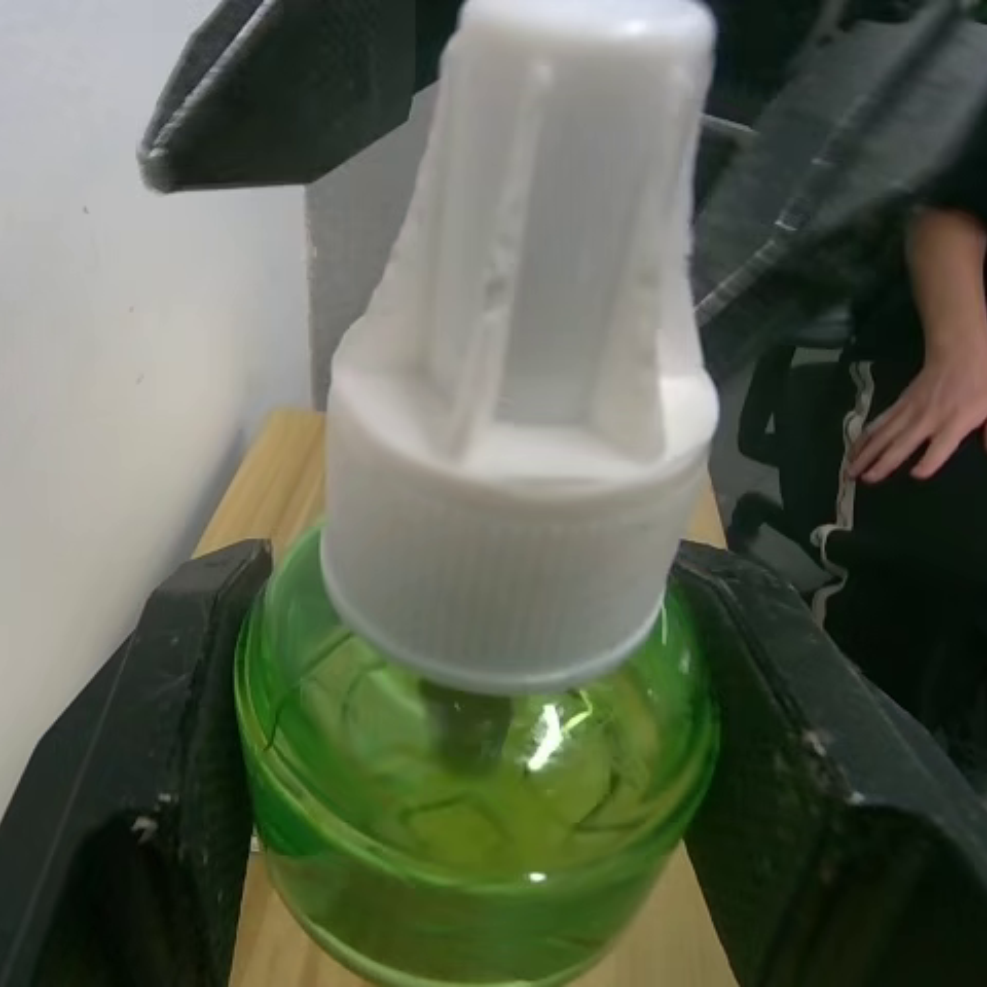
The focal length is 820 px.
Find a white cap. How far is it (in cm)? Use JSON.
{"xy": [521, 406], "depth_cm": 5.5}
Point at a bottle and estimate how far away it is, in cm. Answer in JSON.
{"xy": [476, 710], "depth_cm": 6.2}
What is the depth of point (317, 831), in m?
0.065
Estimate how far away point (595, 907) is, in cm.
6.6
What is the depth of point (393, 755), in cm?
6.3
